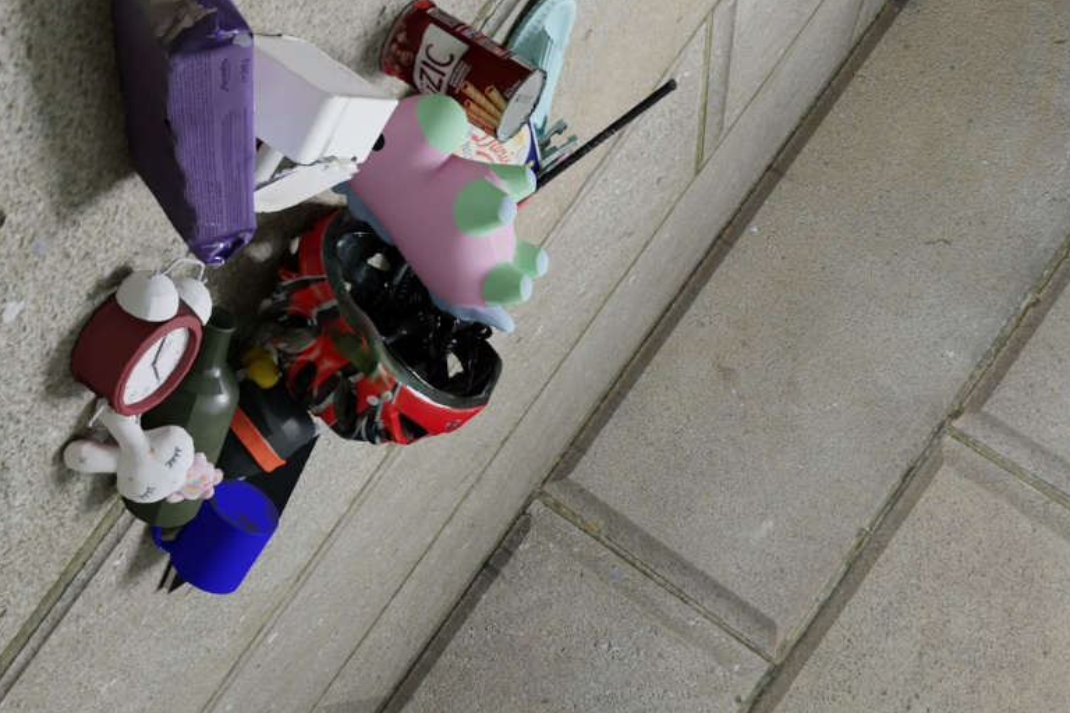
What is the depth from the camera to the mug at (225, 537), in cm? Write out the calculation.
Opposite edges: (174, 575), (274, 503)
True span parallel to the image plane ~ 12.0 cm
Span in pixels = sqrt((274 - 174)**2 + (575 - 503)**2) = 123 px
Focal length ~ 1280 px
Depth = focal length * true span / span in pixels = 1280 * 12.0 / 123 = 124.9 cm
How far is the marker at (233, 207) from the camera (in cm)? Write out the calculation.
Opposite edges: (249, 134), (201, 261)
True span parallel to the image plane ~ 10.4 cm
Span in pixels = sqrt((249 - 201)**2 + (261 - 134)**2) = 136 px
Depth = focal length * true span / span in pixels = 1280 * 10.4 / 136 = 97.9 cm
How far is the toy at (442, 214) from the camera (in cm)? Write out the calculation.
Opposite edges: (384, 124), (545, 272)
True span parallel to the image plane ~ 17.7 cm
Span in pixels = sqrt((545 - 384)**2 + (272 - 124)**2) = 219 px
Depth = focal length * true span / span in pixels = 1280 * 17.7 / 219 = 103.5 cm
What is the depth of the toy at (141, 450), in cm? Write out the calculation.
Opposite edges: (65, 446), (213, 492)
True span parallel to the image plane ~ 12.3 cm
Span in pixels = sqrt((213 - 65)**2 + (492 - 446)**2) = 155 px
Depth = focal length * true span / span in pixels = 1280 * 12.3 / 155 = 101.6 cm
